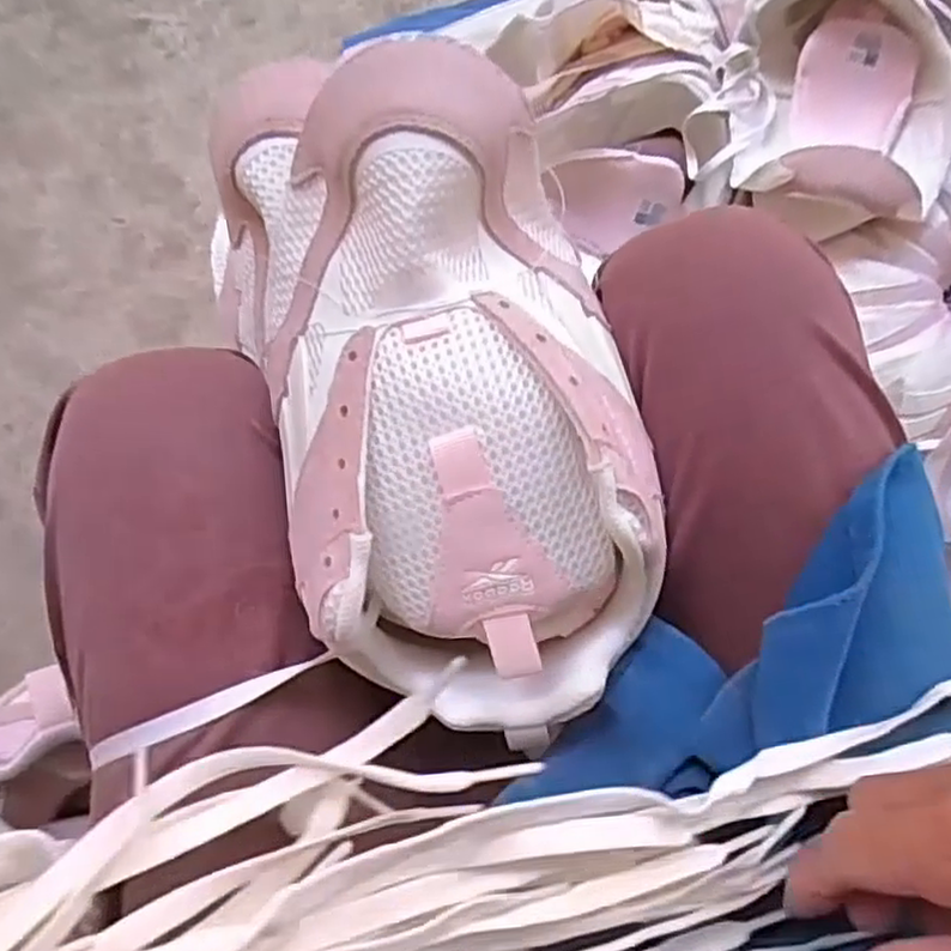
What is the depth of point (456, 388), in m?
0.23
